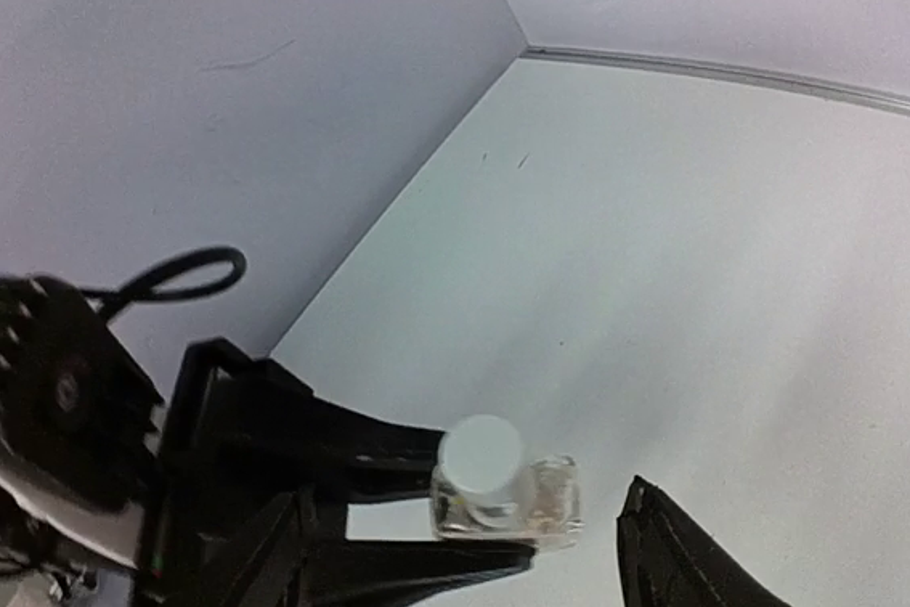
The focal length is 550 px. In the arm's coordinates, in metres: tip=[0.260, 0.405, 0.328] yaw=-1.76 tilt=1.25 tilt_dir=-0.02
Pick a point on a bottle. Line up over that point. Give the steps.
Bottle: pixel (511, 495)
Where the gripper would land: (541, 539)
Gap right in the image ≈ -0.001 m
Gap up in the image ≈ 0.008 m
Image right, in the arm's axes = (cos(yaw), sin(yaw)) = (cos(-1.76), sin(-1.76)) = (-0.188, -0.982)
Image up, in the arm's axes = (-sin(yaw), cos(yaw)) = (0.982, -0.188)
Move = gap right · image right + gap up · image up = -0.001 · (-0.188, -0.982) + 0.008 · (0.982, -0.188) = (0.008, -0.001) m
New position = tip + move = (0.260, 0.405) + (0.008, -0.001) = (0.268, 0.404) m
Length of the move = √(0.008² + (-0.001)²) = 0.008 m
Lined up before the move (within 0.02 m)? 0.008 < 0.02, so yes
